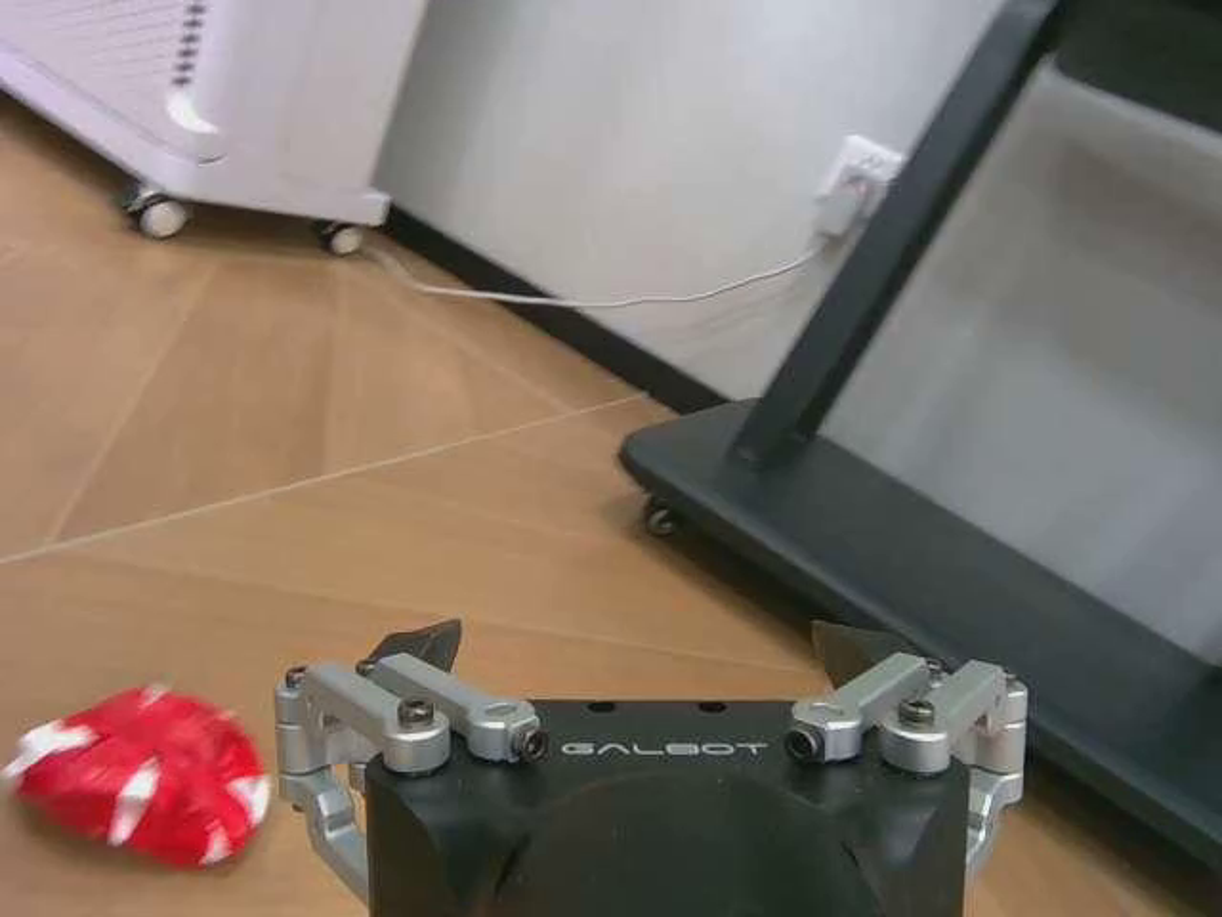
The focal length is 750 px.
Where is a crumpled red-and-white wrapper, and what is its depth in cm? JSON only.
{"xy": [138, 774], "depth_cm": 27.2}
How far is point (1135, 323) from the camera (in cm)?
85.2
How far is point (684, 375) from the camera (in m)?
1.099
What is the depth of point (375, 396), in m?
0.727
